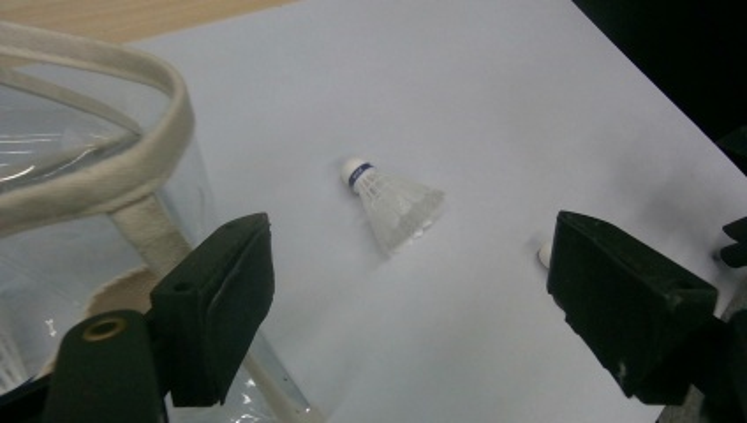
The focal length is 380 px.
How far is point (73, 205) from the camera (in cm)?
7.9
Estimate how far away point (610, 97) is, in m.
0.47
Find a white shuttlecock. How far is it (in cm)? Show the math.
Pixel: (402, 203)
Endpoints: (374, 233), (396, 177)
Apparent size = sqrt((396 - 374)^2 + (233 - 177)^2) = 60 px
Real size: about 4.4 cm
Depth = focal length * real size / apparent size = 380 * 4.4 / 60 = 27.9 cm
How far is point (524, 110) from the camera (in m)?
0.42
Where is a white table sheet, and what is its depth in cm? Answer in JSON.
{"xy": [483, 94], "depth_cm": 40.9}
